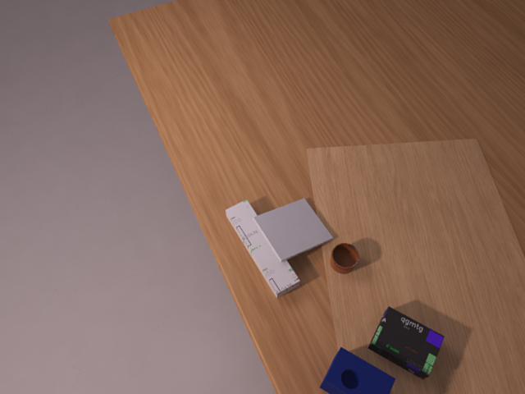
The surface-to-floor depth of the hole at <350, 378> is 1cm.
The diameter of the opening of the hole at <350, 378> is 2cm.
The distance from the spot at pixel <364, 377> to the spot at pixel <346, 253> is 17cm.
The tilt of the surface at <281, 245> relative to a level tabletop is 13 degrees.
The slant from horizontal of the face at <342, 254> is 1 degree.
